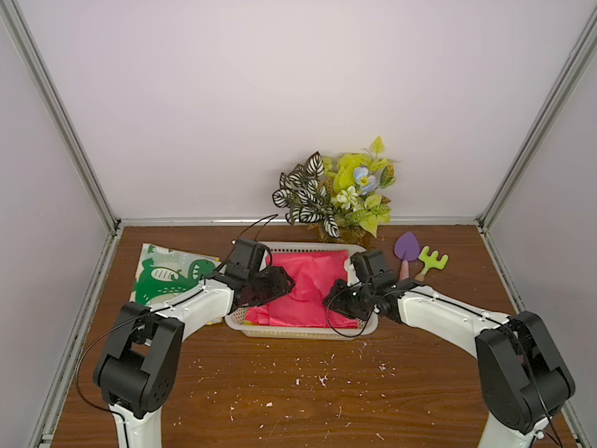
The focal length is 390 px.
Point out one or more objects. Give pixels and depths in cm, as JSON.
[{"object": "artificial potted plant", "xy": [344, 196], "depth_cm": 96.0}]
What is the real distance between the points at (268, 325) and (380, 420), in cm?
31.8
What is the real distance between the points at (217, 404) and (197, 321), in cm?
35.3
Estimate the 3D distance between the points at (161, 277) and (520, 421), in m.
0.82
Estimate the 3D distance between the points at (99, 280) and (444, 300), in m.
0.93
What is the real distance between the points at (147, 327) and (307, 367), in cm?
47.9
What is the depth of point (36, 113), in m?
0.93
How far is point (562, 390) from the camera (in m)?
0.50
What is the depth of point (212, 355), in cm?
96.0
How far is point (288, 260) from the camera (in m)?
1.01
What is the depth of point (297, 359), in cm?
94.5
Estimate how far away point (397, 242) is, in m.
1.17
